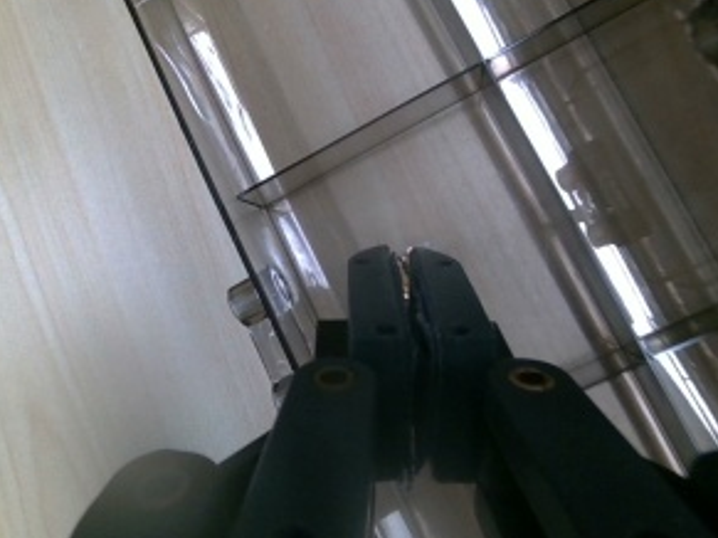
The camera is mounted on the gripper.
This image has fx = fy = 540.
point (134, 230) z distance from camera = 0.15 m
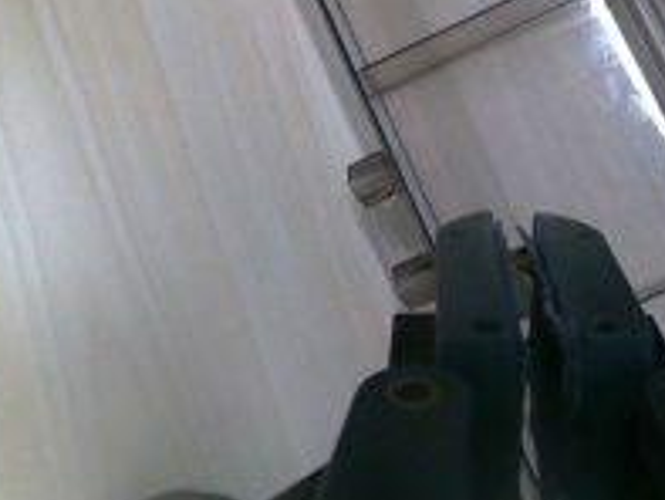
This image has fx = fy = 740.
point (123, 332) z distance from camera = 0.19 m
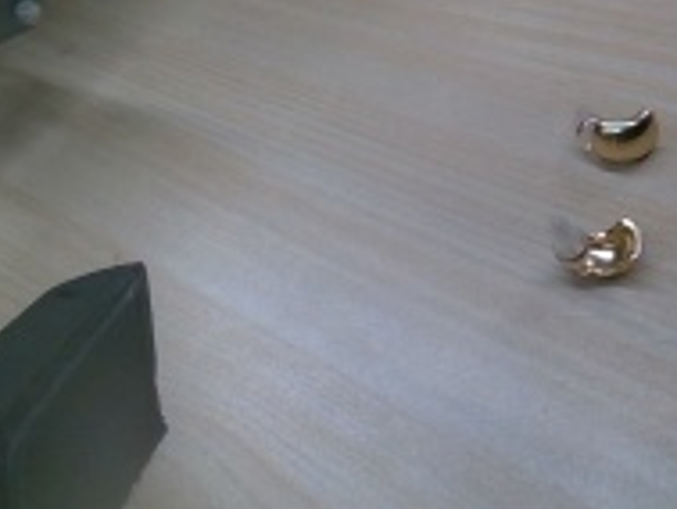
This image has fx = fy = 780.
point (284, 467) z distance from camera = 0.14 m
